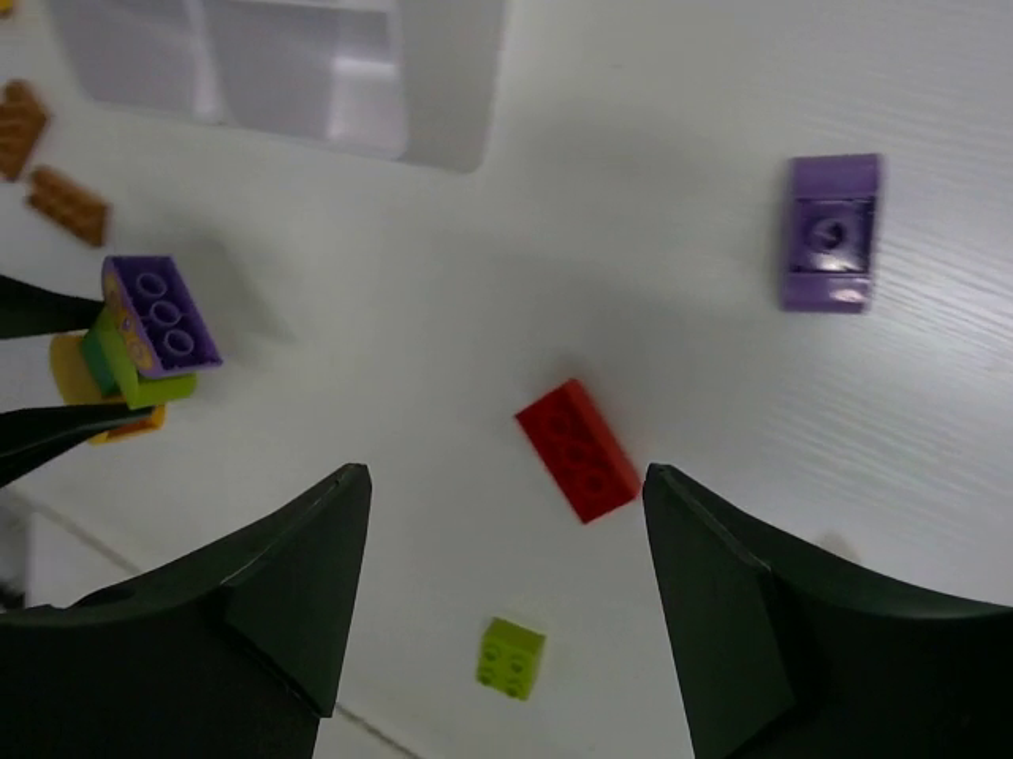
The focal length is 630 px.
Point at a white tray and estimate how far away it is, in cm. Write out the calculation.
Pixel: (371, 78)
Edge pixels: (83, 85), (494, 85)
Span in pixels = 494 - 83 = 411 px
Actual span ≈ 20.5 cm
Depth = focal length · actual span / span in pixels = 630 · 20.5 / 411 = 31.4 cm
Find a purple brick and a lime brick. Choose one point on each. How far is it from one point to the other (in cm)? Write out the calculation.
Purple brick: at (834, 190), depth ≈ 23.5 cm
Lime brick: at (512, 649), depth ≈ 33.7 cm
Difference across the image ≈ 25.0 cm
Depth difference = 33.7 - 23.5 = 10.2 cm
Total distance = √(difference across the image² + depth difference²) = √(25.0² + 10.2²) = 27.0 cm
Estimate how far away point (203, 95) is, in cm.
35.8
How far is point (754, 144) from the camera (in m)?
0.260
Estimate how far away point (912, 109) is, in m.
0.237
